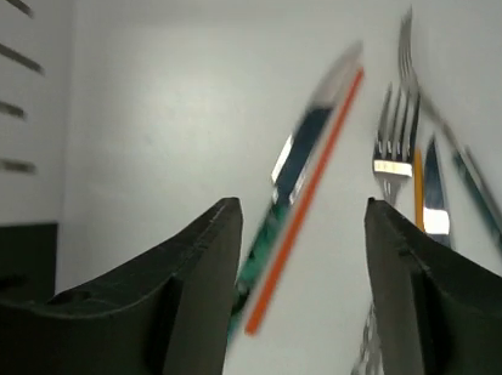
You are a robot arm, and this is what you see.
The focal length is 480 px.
<question>If the silver fork @ (x=399, y=141) were shoved to the left across the picture, would it head toward the middle or the edge?</question>
<answer>the middle</answer>
<question>Starting at the silver fork @ (x=399, y=141) in the picture, which direction, right or left, leads horizontally to the teal knife @ (x=295, y=160)?</question>
<answer>left</answer>
